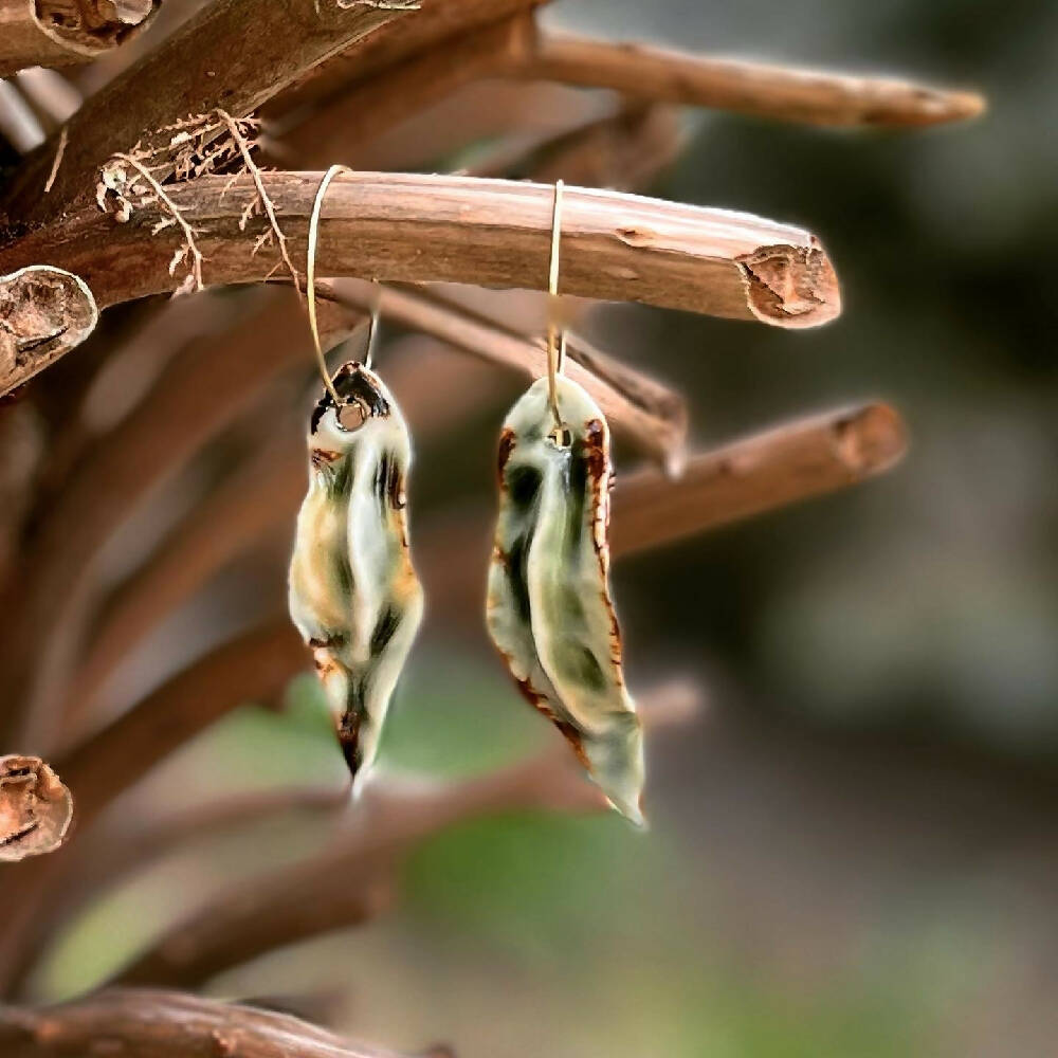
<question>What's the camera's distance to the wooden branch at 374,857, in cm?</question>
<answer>around 25.2cm</answer>
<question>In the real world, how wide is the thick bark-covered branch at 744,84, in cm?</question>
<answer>around 0.6cm</answer>
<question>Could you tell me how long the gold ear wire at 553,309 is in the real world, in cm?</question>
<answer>around 2.1cm</answer>
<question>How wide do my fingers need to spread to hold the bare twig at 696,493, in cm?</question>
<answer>around 0.9cm</answer>
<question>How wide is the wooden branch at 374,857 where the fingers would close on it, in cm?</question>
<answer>around 1.4cm</answer>
